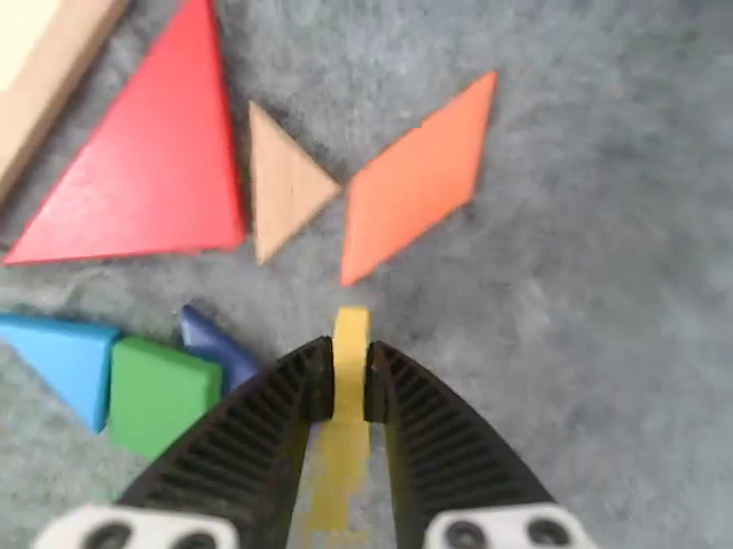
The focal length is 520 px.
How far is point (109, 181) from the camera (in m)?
0.145
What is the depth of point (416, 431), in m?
0.098
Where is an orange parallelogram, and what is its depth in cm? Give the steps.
Pixel: (418, 176)
Edges: (392, 144), (447, 215)
Size in the image = sqrt((447 - 392)^2 + (215 - 144)^2) = 90 px
Actual size: about 2.7 cm
Depth = focal length * actual size / size in the image = 520 * 2.7 / 90 = 15.6 cm
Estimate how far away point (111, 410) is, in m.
0.168
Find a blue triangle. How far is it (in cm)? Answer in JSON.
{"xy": [63, 355], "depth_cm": 16.0}
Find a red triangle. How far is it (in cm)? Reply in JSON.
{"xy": [148, 184], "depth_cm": 14.6}
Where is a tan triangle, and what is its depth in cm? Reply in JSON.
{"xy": [281, 176], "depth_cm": 14.9}
